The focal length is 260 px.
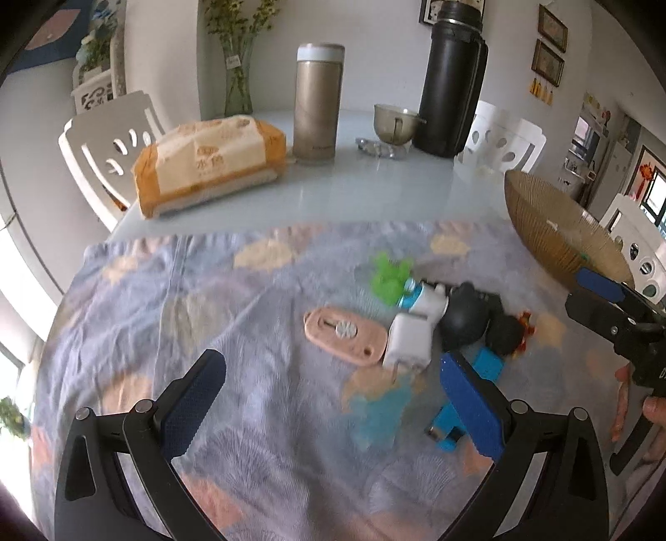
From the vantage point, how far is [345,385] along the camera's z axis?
15.1 centimetres

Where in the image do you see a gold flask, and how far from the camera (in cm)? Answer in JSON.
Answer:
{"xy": [318, 99], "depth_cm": 30.2}

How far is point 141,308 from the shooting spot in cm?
16.8

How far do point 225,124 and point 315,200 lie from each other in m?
0.16

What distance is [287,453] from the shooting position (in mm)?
117

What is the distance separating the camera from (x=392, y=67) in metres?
0.67

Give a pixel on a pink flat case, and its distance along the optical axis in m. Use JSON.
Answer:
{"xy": [343, 335], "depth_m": 0.166}

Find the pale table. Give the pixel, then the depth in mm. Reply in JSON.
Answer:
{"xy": [333, 183], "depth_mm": 335}

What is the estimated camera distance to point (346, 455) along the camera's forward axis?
120 mm

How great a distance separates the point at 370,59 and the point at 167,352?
0.98 m

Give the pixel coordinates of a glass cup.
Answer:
(396,123)

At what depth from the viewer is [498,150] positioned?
0.62 m

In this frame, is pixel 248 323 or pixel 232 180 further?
pixel 232 180

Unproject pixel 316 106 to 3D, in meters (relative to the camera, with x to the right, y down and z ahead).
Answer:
(-0.020, -0.247, 0.310)

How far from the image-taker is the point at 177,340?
0.15 metres

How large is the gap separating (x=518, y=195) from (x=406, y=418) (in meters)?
0.27

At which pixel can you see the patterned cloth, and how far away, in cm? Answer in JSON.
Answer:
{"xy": [187, 300], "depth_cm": 17.7}

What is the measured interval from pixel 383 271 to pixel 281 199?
0.17m

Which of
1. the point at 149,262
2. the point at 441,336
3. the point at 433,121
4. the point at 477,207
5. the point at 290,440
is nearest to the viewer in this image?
the point at 290,440

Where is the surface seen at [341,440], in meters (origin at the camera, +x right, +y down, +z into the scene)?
(0.007, 0.094, 0.126)

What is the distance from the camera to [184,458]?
0.10m

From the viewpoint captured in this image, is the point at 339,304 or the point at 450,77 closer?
the point at 339,304

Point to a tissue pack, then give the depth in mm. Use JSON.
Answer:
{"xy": [207, 165], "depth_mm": 254}
